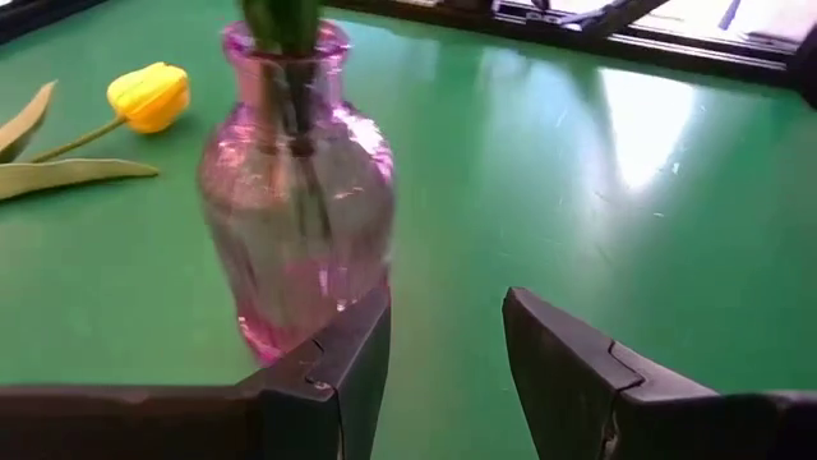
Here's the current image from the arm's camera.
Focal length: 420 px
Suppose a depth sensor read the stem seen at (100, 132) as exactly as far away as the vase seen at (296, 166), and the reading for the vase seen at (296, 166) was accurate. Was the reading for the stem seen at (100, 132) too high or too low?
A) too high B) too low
B
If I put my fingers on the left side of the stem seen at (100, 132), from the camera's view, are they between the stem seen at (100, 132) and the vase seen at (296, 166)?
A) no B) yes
A
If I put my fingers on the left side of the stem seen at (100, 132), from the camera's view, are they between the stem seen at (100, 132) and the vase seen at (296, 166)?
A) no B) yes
A
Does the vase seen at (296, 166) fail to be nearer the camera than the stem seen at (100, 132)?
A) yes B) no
B
